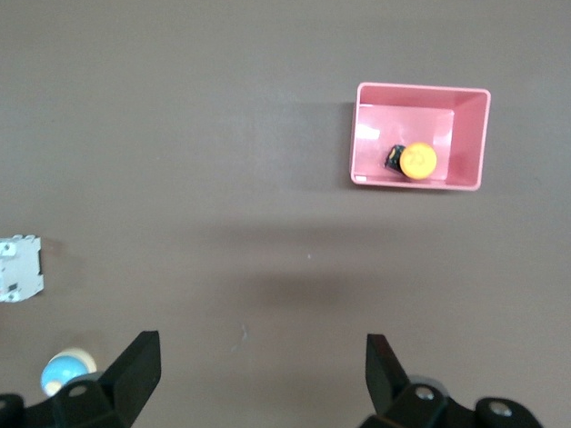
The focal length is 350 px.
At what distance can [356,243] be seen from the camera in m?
0.469

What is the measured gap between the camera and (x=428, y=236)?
0.466 m

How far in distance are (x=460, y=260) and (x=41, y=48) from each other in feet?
2.009

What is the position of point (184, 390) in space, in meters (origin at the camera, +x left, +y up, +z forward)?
(0.145, -0.253, 0.501)

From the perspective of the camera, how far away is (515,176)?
45.3 cm

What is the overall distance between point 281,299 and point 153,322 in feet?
0.598

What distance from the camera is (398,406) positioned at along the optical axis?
0.325 ft

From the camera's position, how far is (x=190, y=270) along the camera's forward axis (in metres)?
0.479

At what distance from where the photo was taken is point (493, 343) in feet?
1.576

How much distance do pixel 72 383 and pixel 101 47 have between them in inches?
18.18

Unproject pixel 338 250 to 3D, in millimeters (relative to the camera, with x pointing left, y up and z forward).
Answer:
(-71, -49, 471)

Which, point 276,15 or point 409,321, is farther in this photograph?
point 409,321

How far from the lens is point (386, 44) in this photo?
0.438 m

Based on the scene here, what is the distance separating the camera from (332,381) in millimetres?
493

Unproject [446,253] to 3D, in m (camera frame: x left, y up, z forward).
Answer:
(-0.217, -0.052, 0.468)

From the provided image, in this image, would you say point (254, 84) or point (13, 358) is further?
point (13, 358)

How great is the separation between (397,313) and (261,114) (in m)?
0.325

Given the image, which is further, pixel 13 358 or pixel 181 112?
pixel 13 358

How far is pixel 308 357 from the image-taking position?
0.490 m

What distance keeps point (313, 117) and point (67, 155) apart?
0.327 m

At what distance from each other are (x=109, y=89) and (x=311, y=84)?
260 mm
